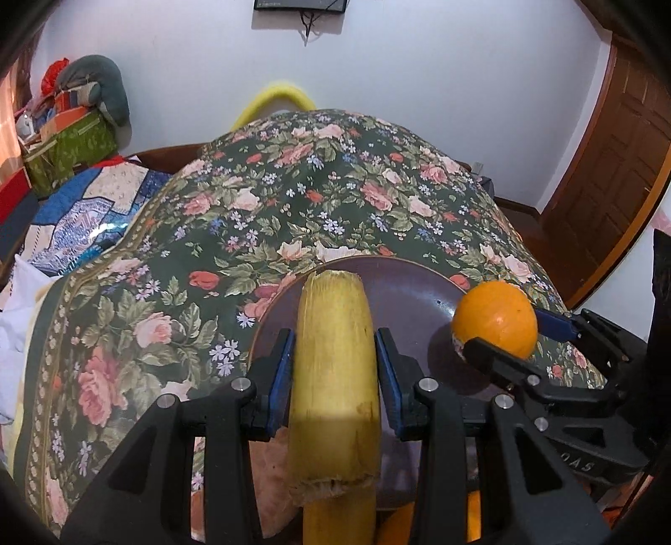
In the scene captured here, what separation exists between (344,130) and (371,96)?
931 millimetres

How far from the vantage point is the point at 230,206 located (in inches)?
12.05

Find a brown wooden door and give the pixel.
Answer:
[607,167]

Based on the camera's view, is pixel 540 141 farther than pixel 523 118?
Yes

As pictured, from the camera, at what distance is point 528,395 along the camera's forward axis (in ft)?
0.274

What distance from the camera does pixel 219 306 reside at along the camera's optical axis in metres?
0.187

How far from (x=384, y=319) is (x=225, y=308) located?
125 millimetres

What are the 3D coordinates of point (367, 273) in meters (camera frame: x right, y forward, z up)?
(0.025, 0.213, -0.003)

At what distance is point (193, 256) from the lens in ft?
0.725

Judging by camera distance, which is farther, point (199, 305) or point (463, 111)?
point (463, 111)

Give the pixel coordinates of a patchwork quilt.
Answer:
(84, 209)

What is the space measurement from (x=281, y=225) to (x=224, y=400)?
23.8 centimetres

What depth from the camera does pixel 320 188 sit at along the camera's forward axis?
13.14 inches

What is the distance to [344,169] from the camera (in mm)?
368

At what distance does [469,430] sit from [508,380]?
55mm

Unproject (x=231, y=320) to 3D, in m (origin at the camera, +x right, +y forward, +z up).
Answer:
(-0.079, 0.181, -0.038)

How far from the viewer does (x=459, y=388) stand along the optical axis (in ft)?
0.538

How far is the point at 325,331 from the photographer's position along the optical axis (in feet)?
0.340

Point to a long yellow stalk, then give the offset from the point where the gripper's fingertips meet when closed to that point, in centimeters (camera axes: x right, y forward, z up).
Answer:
(335,356), offset (0.0, -3.5, 0.1)

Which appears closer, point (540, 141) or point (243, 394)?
point (243, 394)

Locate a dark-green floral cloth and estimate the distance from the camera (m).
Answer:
[293, 188], 0.316 m
